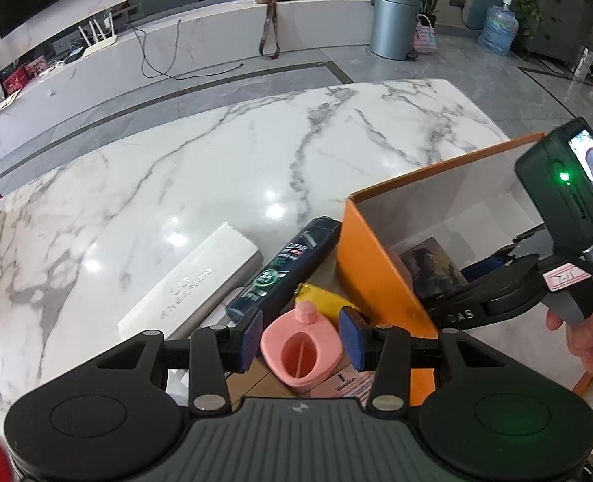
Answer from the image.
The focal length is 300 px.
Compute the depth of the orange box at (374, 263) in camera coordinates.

approx. 7.8 inches

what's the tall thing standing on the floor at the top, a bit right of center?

It looks like a grey trash bin.

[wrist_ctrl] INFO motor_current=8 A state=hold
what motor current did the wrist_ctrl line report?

It reported a motor current of 8 A.

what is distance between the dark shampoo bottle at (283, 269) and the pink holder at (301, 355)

approx. 3.1 inches

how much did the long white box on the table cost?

can't tell from the photo

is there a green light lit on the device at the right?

yes, it's lit

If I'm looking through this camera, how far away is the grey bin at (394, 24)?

approx. 48.0 inches

